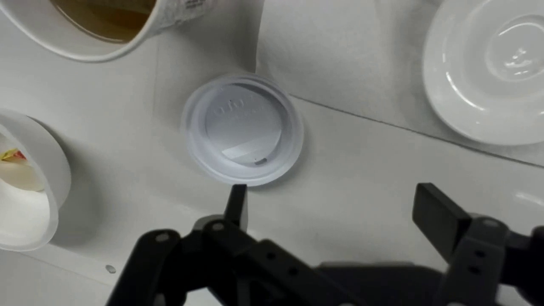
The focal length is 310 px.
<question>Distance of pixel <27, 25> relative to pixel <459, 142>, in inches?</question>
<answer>10.4 in</answer>
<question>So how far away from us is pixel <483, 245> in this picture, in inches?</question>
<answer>3.8 in</answer>
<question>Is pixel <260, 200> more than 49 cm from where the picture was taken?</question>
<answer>No</answer>
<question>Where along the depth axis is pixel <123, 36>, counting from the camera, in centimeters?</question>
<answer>15.5 cm</answer>
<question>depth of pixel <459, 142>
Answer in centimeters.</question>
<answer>22.8 cm</answer>
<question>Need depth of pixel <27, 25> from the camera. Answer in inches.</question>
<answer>5.4 in</answer>
